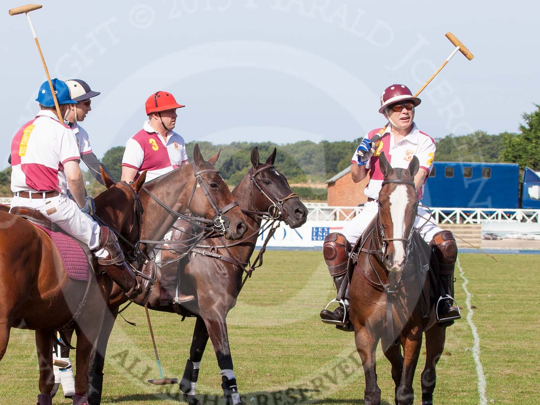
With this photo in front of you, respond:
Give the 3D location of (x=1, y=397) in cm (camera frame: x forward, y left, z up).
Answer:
(1842, 297, -216)

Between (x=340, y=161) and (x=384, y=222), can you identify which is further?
(x=340, y=161)

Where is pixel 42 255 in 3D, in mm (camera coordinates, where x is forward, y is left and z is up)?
(12960, 1769, -413)

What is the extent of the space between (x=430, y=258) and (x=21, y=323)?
3.57m

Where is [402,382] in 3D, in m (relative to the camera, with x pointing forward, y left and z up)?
(13.59, -1.08, -1.46)

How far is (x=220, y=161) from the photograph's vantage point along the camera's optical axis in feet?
84.3

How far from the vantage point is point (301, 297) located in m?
39.3

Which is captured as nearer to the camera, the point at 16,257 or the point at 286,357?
the point at 16,257

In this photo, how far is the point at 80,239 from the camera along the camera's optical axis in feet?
45.5

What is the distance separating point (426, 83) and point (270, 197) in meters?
3.26

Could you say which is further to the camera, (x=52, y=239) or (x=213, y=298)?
(x=213, y=298)

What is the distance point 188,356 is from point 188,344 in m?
2.49

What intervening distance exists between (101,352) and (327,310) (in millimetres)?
2410

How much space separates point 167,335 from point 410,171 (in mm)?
15875

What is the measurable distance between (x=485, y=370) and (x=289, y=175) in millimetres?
9464

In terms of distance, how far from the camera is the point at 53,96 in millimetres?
14032

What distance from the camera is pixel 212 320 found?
58.9ft

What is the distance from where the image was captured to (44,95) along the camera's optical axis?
14187 millimetres

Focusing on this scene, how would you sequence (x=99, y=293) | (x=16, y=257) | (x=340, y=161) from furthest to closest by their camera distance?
1. (x=340, y=161)
2. (x=99, y=293)
3. (x=16, y=257)

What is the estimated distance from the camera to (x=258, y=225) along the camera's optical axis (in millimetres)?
19139

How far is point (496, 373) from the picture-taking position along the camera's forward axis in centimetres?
2151

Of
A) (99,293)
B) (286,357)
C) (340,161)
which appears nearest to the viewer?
(99,293)

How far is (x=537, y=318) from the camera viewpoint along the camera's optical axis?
106ft
